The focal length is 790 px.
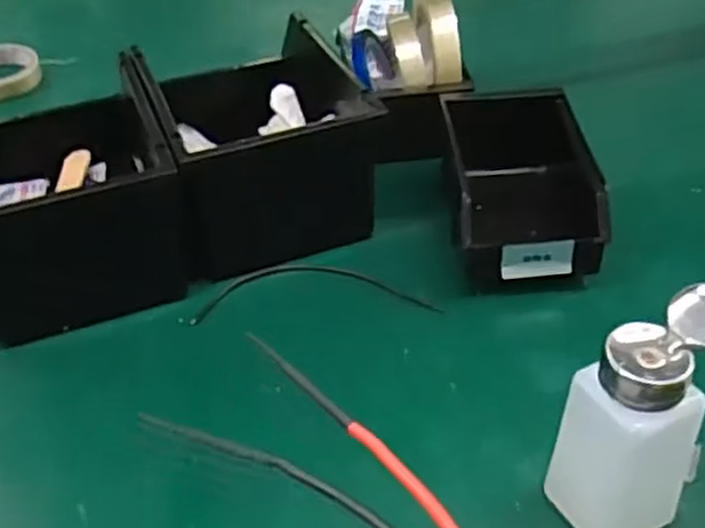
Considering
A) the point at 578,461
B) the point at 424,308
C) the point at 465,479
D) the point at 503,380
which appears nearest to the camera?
the point at 578,461

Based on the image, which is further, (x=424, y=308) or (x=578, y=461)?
(x=424, y=308)

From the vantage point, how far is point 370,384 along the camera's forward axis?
52.2 cm

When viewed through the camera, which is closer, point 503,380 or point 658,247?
point 503,380

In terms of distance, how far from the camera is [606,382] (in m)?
0.381

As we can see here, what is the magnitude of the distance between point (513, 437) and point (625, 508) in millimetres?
96

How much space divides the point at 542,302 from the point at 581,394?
0.616ft

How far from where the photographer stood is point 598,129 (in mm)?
767

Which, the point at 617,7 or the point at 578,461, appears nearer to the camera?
the point at 578,461

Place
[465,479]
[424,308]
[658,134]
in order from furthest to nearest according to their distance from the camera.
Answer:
[658,134] → [424,308] → [465,479]

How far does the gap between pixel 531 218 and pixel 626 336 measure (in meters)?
0.279

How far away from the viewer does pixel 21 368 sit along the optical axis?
1.791 ft

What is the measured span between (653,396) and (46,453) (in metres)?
0.362

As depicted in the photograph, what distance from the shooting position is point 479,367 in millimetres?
535

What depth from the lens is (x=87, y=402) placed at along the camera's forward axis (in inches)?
20.68

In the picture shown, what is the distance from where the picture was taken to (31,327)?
55.6cm

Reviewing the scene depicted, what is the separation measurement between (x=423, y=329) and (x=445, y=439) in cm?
9.3

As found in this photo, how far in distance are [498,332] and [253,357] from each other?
0.173 m

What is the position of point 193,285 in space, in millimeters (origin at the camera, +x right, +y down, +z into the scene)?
(-120, 16, 593)

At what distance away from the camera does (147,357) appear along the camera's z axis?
0.548m

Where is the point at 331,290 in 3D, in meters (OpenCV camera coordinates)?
(-0.015, 0.020, 0.592)

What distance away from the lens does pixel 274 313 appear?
22.60 inches

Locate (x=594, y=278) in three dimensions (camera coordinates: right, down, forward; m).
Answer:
(0.177, 0.010, 0.581)
